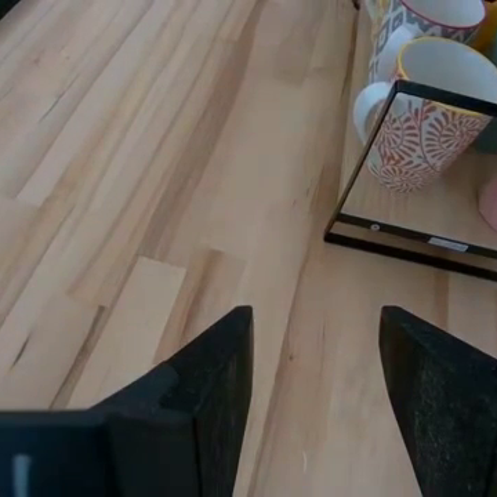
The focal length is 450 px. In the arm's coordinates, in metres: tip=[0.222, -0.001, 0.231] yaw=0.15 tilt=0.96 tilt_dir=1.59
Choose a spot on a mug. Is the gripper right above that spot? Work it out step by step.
Mug: pixel (428, 130)
Going straight down, the gripper lands at: (235, 476)
Offset right in the image ≈ 0.116 m
Offset up in the image ≈ 0.212 m
Image right, in the arm's axes = (cos(yaw), sin(yaw)) = (cos(0.15), sin(0.15)) = (0.989, 0.149)
Image up, in the arm's axes = (-sin(yaw), cos(yaw)) = (-0.149, 0.989)
Move = offset right × image right + offset up × image up = 0.116 × (0.989, 0.149) + 0.212 × (-0.149, 0.989) = (0.083, 0.227) m
Target = tip + move = (0.222, -0.001) + (0.083, 0.227) = (0.305, 0.226) m
Distance to move = √(0.083² + 0.227²) = 0.242 m
Lined up (within 0.02 m)? 0.242 ≥ 0.02, so no
